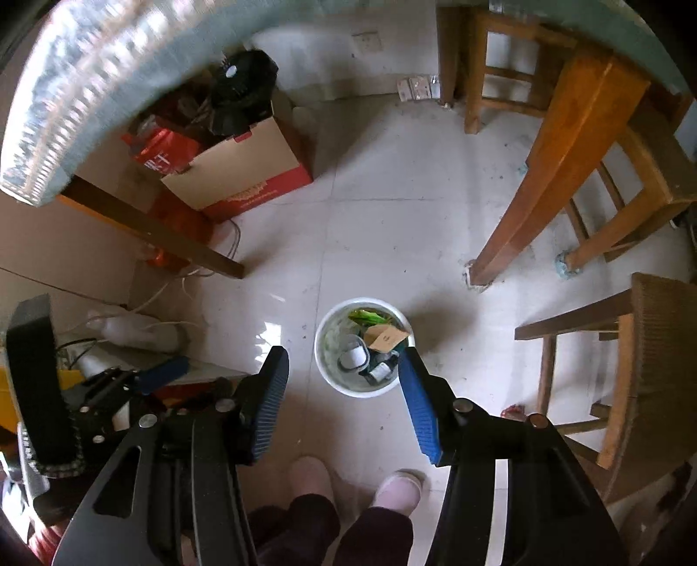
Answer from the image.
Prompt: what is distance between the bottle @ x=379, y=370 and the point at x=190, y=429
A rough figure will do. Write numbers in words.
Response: Four hundred sixty-three millimetres

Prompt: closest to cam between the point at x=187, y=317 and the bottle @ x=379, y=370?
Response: The bottle @ x=379, y=370

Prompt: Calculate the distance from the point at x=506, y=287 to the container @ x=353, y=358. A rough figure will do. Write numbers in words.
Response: Four hundred sixteen millimetres

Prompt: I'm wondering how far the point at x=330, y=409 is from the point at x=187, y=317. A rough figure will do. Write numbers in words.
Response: Five hundred sixty-one millimetres

